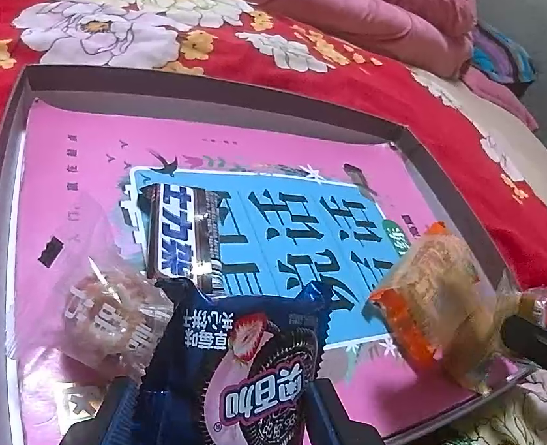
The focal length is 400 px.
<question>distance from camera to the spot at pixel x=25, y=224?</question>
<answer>About 15.1 centimeters</answer>
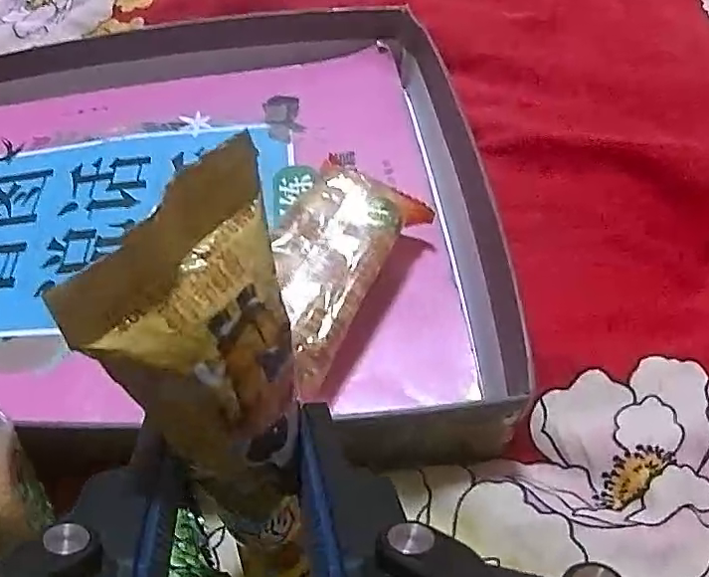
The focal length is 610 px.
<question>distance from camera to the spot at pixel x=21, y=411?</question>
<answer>About 18.6 centimeters</answer>
